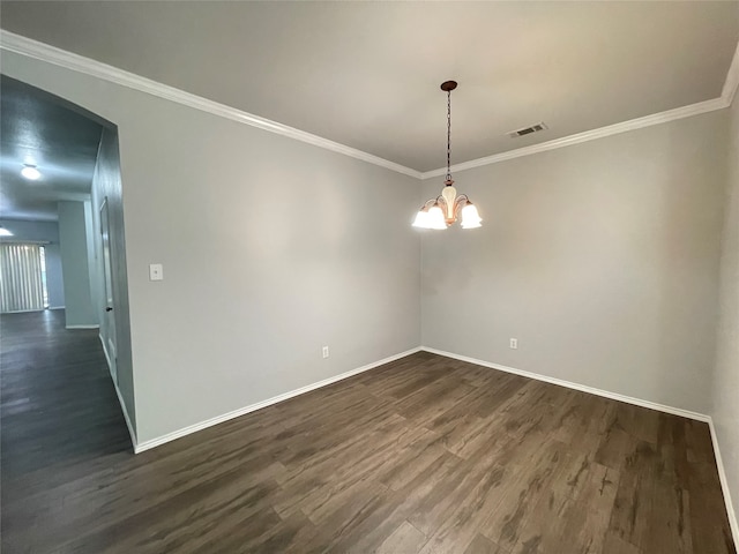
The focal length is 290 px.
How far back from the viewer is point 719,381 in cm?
217

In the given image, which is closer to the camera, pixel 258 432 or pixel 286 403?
pixel 258 432

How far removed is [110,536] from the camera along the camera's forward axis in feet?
5.08

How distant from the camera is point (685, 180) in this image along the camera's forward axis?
2.61 m

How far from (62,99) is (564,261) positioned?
4.49m

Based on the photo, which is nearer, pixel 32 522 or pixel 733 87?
pixel 32 522

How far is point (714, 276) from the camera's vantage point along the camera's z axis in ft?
8.25

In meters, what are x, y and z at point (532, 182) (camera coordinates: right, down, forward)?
(1.93, -1.11, 3.46)

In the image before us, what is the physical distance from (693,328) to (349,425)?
125 inches

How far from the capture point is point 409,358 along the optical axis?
14.2 ft

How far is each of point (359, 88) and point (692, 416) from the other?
403 centimetres

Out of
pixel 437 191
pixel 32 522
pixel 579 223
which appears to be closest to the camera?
pixel 32 522

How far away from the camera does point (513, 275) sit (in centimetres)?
367

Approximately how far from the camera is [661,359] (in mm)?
2768

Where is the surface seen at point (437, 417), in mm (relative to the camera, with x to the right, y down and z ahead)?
(627, 1302, 2723)

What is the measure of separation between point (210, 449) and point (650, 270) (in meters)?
4.17

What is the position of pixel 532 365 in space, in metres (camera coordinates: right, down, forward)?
(1.98, 1.07, 3.56)

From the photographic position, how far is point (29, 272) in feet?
29.7

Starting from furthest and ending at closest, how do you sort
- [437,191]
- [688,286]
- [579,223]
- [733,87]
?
[437,191] → [579,223] → [688,286] → [733,87]

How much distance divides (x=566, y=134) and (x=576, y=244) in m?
1.16

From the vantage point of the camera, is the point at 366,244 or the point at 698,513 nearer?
the point at 698,513

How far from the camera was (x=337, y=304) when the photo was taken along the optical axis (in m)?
3.54

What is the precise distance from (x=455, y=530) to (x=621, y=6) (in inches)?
114
